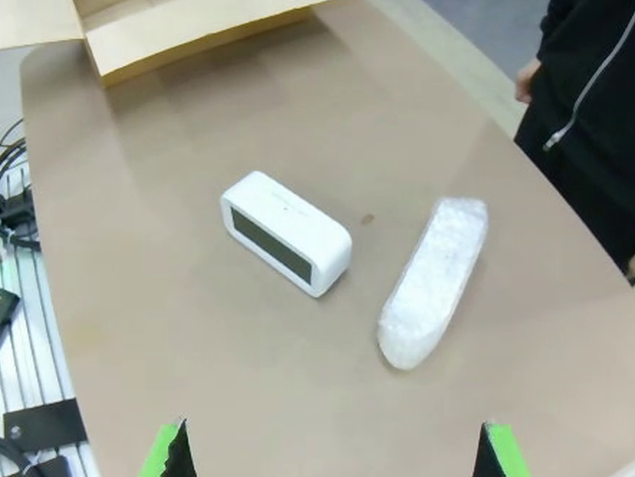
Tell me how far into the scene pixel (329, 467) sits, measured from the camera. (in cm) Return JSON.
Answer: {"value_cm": 42.6}
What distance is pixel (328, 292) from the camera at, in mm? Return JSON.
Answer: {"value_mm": 526}
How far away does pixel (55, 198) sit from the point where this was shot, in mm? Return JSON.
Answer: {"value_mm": 599}
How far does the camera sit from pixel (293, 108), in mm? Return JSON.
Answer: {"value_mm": 679}
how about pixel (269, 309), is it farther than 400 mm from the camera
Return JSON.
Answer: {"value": true}
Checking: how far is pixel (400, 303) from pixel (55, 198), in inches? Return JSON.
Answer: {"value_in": 17.5}
